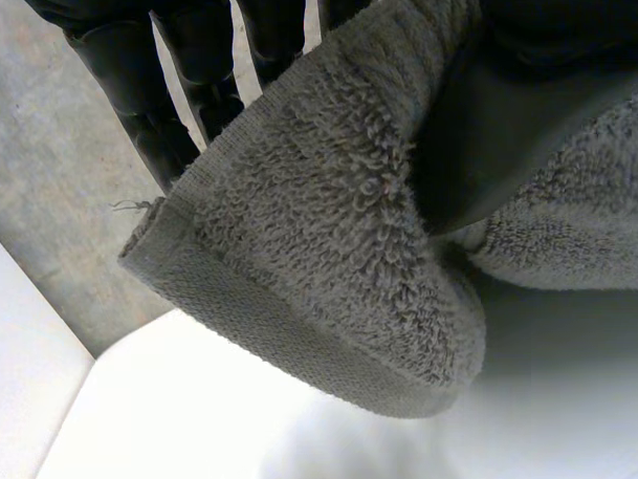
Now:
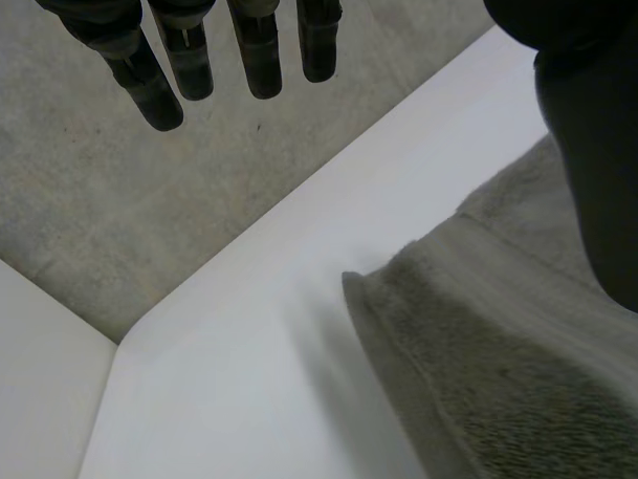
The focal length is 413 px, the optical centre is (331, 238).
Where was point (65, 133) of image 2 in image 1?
[101, 162]
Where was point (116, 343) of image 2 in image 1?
[94, 357]
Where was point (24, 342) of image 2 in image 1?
[17, 337]
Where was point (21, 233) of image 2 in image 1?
[37, 239]
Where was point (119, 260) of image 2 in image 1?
[117, 280]
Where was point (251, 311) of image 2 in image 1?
[231, 344]
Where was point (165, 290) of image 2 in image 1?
[151, 316]
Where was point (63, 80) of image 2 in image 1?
[112, 119]
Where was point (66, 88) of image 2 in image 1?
[113, 126]
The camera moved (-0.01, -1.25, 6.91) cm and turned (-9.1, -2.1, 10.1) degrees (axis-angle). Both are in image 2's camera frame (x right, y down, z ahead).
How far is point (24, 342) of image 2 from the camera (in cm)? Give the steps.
Same point in image 1: (17, 337)
Lens distortion: small
Corrected for the turn = (17, 337) rotated by (9.1, 2.1, -10.1) degrees = (65, 317)
Disparity in x = 65 - 24 = 41 px
Pixels from centre = 65 - 331 = -266 px
Depth = (focal length * move right - pixels from centre * move ahead) / disparity = (413 * (-0.01) - (-266) * 6.91) / 41 = (-4.13 - (-1838.06)) / 41 = 1833.93 / 41 = 44.7 cm
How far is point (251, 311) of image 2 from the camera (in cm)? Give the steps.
Same point in image 1: (231, 344)
Lens distortion: small
Corrected for the turn = (231, 344) rotated by (9.1, 2.1, -10.1) degrees = (263, 290)
Disparity in y = 290 - 311 = -21 px
Pixels from centre = 290 - 238 = 52 px
Depth = (focal length * move down - pixels from centre * move ahead) / disparity = (413 * (-1.25) - 52 * 6.91) / (-21) = (-516.25 - 359.32) / (-21) = -875.57 / (-21) = 41.7 cm
